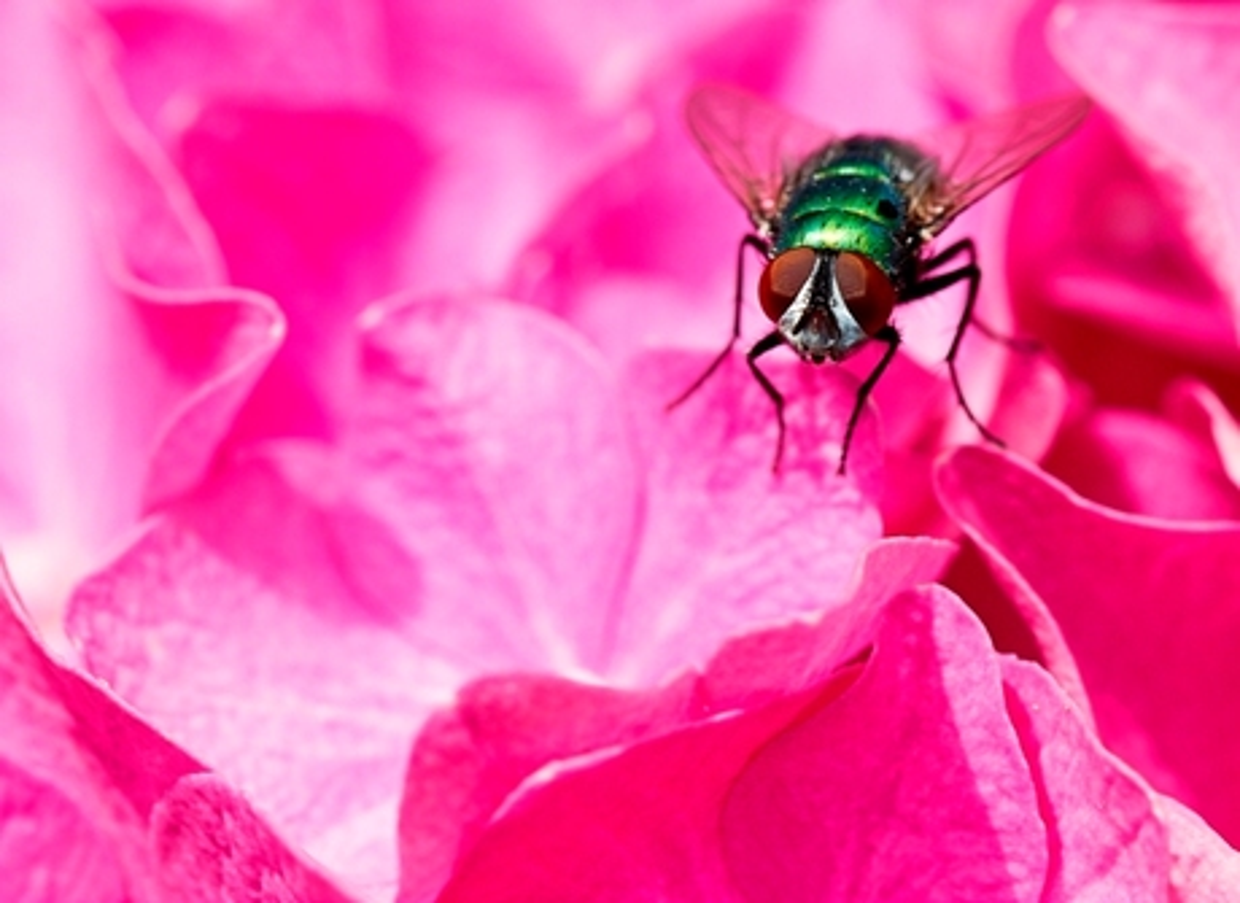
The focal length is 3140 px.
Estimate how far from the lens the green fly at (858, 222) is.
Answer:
roughly 7.1 cm
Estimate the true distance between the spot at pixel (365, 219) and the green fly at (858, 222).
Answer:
roughly 1.9 cm
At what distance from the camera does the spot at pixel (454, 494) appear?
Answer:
roughly 7.5 cm
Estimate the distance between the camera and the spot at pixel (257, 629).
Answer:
roughly 7.4 cm
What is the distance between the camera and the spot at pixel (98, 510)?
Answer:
roughly 8.3 cm
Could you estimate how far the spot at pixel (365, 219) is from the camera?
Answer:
roughly 8.6 cm
